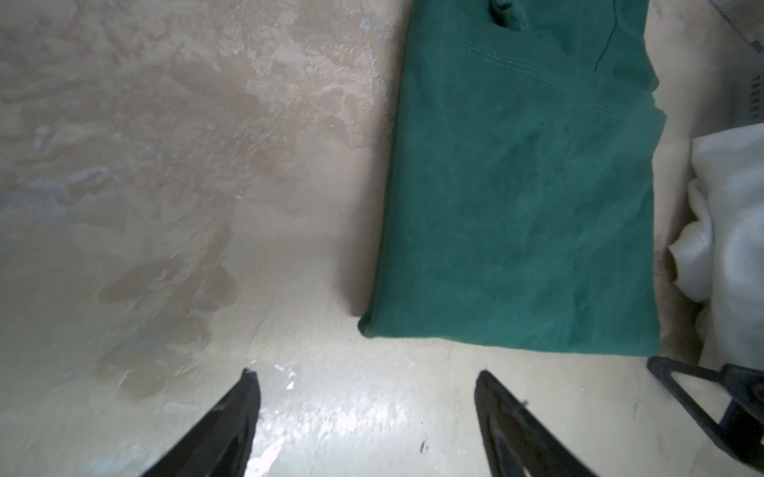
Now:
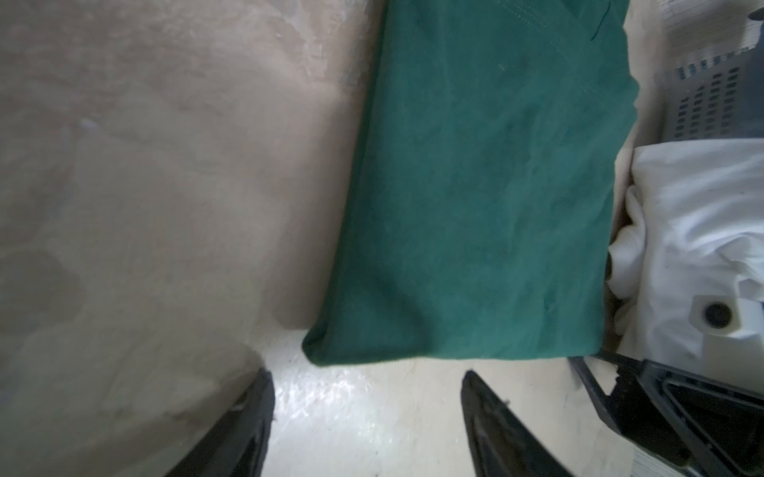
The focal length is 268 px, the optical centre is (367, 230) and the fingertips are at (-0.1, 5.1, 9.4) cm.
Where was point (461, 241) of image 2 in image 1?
[473, 248]
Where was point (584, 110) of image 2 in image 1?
[594, 124]
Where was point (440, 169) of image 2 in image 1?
[449, 195]
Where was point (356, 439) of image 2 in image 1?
[404, 407]
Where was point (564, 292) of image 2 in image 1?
[600, 291]
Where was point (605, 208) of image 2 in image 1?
[644, 207]
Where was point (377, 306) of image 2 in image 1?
[406, 296]
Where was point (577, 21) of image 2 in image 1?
[570, 57]
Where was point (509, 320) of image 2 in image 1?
[528, 311]
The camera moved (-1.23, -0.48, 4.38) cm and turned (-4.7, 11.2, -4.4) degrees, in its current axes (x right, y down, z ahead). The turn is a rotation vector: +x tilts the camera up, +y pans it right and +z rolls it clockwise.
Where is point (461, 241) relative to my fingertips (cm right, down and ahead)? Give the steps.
Same point in image 1: (473, 248)
Lens distortion: small
Without the rotation = (473, 248) rotated by (4.7, -11.2, 4.4) degrees = (415, 231)
Disparity in x = 415 - 461 = -46 px
Pixels from centre = 415 - 367 = 48 px
Depth = (focal length · move right - pixels from centre · move ahead) / disparity = (268 · (-1.23) - 48 · 4.38) / (-46) = (-329.64 - 210.24) / (-46) = -539.88 / (-46) = 11.7 cm
Right of the camera = (x - centre x) · depth / focal length = (461 - 367) · 11.7 / 268 = 4.1 cm
Down from the camera = (y - centre y) · depth / focal length = (241 - 230) · 11.7 / 268 = 0.5 cm
From the fingertips = (right, down, depth) - fingertips = (4.1, 0.5, 11.7) - (-0.1, 5.1, 9.4) = (4.2, -4.6, 2.3) cm
Between the fingers? no
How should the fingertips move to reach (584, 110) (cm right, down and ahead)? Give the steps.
Same point in image 1: (594, 124)
Lens distortion: small
Without the rotation = (594, 124) rotated by (4.7, -11.2, 4.4) degrees = (528, 128)
Disparity in x = 528 - 584 = -56 px
Pixels from centre = 528 - 367 = 161 px
Depth = (focal length · move right - pixels from centre · move ahead) / disparity = (268 · (-1.23) - 161 · 4.38) / (-56) = (-329.64 - 705.18) / (-56) = -1034.82 / (-56) = 18.5 cm
Right of the camera ≈ 15.1 cm
Down from the camera ≈ -7.8 cm
From the fingertips = (right, down, depth) - fingertips = (15.1, -7.8, 18.5) - (-0.1, 5.1, 9.4) = (15.2, -12.9, 9.1) cm
Between the fingers? no
